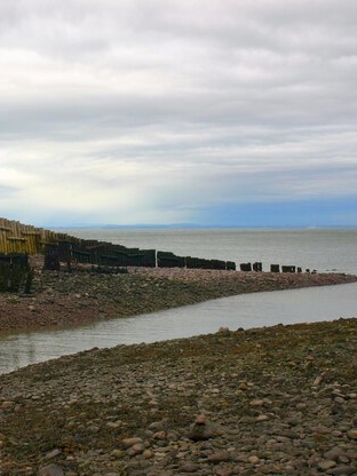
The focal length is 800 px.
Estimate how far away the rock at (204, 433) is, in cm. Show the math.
Opposite edges: (187, 436), (221, 431)
Real span ~ 32.4 cm
Apparent span = sqrt((221 - 187)**2 + (436 - 431)**2) = 34 px
Distance from the camera = focal length * real span / apparent span = 800 * 32.4 / 34 = 762.4 cm
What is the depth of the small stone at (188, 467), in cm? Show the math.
Opposite edges: (178, 469), (199, 469)
Real span ~ 17.2 cm
Apparent span = 199 - 178 = 21 px
Distance from the camera = focal length * real span / apparent span = 800 * 17.2 / 21 = 655.2 cm
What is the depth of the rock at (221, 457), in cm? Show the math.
Opposite edges: (206, 460), (232, 455)
Real span ~ 22.5 cm
Apparent span = sqrt((232 - 206)**2 + (460 - 455)**2) = 26 px
Distance from the camera = focal length * real span / apparent span = 800 * 22.5 / 26 = 692.3 cm
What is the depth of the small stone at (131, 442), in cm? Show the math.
Opposite edges: (122, 442), (142, 440)
Real span ~ 19.4 cm
Apparent span = sqrt((142 - 122)**2 + (442 - 440)**2) = 20 px
Distance from the camera = focal length * real span / apparent span = 800 * 19.4 / 20 = 776.0 cm
